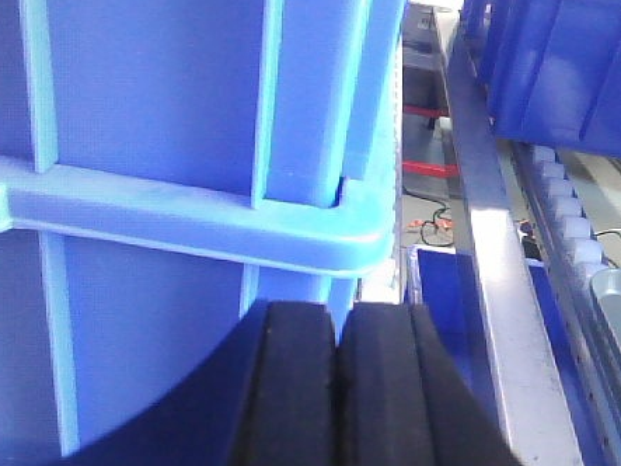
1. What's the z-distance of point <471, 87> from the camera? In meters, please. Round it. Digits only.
0.80
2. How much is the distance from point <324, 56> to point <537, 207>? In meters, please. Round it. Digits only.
0.50
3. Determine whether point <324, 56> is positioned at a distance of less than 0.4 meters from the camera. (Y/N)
Y
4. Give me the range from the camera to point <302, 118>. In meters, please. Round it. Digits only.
0.21
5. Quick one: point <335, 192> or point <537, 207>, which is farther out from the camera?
point <537, 207>
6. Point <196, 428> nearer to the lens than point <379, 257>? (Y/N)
Y
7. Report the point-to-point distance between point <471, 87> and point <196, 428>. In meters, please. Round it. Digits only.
0.78
